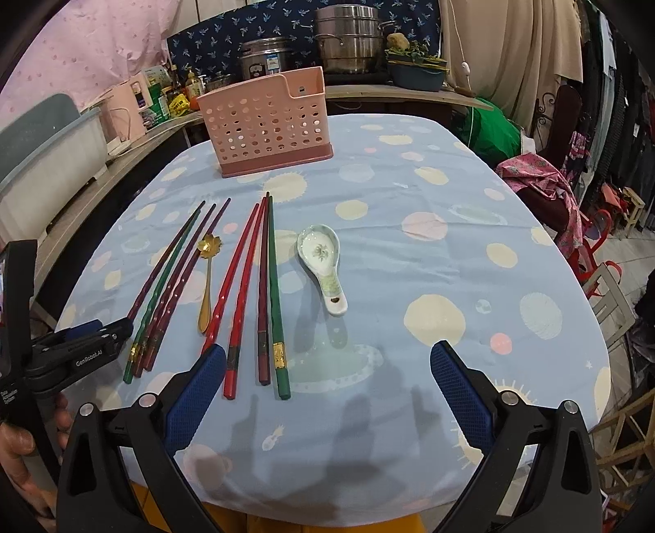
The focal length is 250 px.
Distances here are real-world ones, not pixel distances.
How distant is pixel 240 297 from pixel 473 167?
1.212 ft

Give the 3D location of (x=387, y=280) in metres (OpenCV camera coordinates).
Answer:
(0.047, 0.004, 0.202)

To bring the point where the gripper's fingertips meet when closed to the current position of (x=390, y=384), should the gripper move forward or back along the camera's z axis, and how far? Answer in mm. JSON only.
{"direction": "forward", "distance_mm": 19}

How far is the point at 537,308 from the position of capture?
0.536 feet

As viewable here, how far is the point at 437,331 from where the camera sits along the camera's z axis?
16.8 centimetres

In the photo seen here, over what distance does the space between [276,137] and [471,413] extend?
0.38 metres

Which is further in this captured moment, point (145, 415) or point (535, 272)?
point (535, 272)

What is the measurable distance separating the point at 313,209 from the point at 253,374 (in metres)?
0.18

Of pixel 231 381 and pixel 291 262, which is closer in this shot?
pixel 231 381

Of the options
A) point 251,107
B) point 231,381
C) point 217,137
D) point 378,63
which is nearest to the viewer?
point 231,381

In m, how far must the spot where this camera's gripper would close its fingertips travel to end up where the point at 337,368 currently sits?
0.04

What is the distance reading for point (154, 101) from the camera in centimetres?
62.6

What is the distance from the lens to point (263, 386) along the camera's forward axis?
0.15 m

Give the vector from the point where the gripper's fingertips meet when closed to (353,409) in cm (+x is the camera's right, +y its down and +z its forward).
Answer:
(1.4, 4.6, 1.2)

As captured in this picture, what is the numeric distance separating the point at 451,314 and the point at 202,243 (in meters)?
0.25

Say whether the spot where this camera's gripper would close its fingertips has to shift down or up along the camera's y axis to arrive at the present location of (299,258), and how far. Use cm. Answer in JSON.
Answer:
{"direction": "up", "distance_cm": 5.2}

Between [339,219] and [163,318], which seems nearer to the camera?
[163,318]

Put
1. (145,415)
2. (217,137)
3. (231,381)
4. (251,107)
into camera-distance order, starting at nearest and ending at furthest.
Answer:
(145,415), (231,381), (251,107), (217,137)

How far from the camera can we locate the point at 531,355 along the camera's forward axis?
0.460ft

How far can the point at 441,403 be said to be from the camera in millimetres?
135

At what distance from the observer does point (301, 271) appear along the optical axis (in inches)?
8.61

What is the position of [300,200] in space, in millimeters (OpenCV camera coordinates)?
(-34, -88, 288)

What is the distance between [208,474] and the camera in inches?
4.44

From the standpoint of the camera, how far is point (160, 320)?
0.20 m

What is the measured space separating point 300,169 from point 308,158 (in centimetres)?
3.1

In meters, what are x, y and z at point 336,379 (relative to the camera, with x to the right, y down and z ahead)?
(0.005, 0.067, 0.155)

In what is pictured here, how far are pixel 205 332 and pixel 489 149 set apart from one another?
1.13 meters
